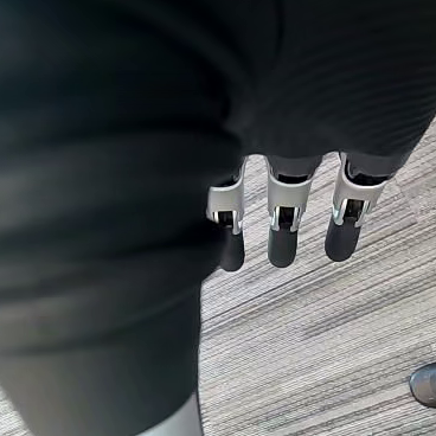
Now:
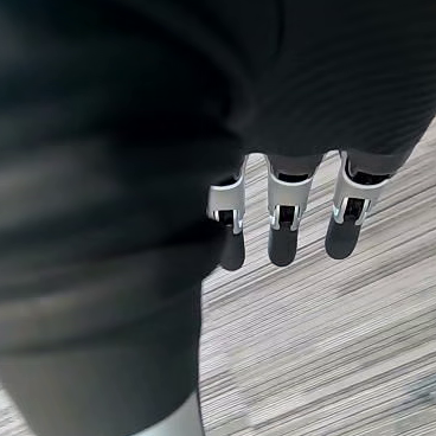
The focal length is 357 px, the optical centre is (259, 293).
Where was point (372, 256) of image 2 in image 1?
[337, 300]
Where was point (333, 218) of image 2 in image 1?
on the gripper
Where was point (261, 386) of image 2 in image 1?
[228, 420]
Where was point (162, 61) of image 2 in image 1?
on the gripper
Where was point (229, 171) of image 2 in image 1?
on the gripper
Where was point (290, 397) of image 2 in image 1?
[254, 434]
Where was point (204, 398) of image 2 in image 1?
hidden
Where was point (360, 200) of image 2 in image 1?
on the gripper
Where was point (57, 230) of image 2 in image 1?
on the gripper
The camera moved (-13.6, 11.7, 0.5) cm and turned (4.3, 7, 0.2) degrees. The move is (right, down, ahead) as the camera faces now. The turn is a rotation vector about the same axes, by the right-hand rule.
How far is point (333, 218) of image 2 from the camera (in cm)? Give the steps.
Match in image 1: it moves with the camera, so can't triangulate
Estimated depth ~ 16.6 cm
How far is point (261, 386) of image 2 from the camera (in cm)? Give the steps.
Match in image 1: (228, 420)
Lens distortion: small
With the camera's turn undone = (228, 420) rotated by (-4.3, -7, -0.2) degrees = (182, 454)
Disparity in x = 182 - 261 = -79 px
Pixels from centre = 182 - 259 = -77 px
Depth = (focal length * move right - pixels from centre * move ahead) / disparity = (357 * (-13.6) - (-77) * 0.5) / (-79) = (-4855.2 - (-38.5)) / (-79) = -4816.7 / (-79) = 61.0 cm
